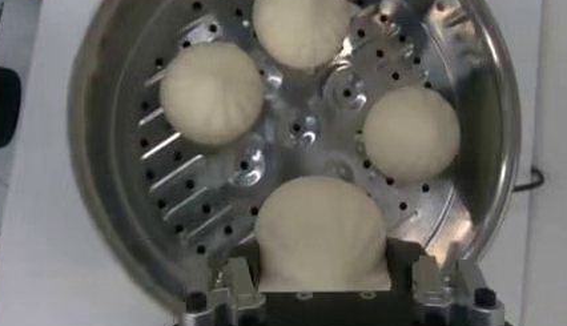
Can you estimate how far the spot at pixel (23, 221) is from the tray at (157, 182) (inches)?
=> Close to 8.8in.
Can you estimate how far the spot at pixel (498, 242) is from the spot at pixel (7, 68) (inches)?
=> Close to 38.7in.
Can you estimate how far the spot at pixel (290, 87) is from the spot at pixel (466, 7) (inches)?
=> Close to 5.6in.
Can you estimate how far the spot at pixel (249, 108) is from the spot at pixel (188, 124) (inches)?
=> Close to 1.7in.
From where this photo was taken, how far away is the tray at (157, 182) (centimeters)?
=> I'd say 33.9cm.
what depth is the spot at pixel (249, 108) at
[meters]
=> That's 0.310m.
